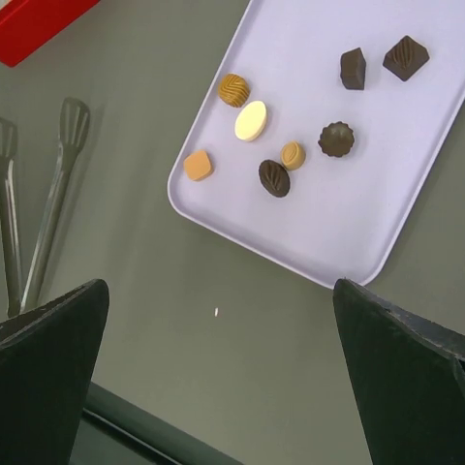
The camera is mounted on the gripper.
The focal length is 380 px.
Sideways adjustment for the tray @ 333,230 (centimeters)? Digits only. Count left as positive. -9.4
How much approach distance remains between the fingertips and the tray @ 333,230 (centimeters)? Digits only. 13.3
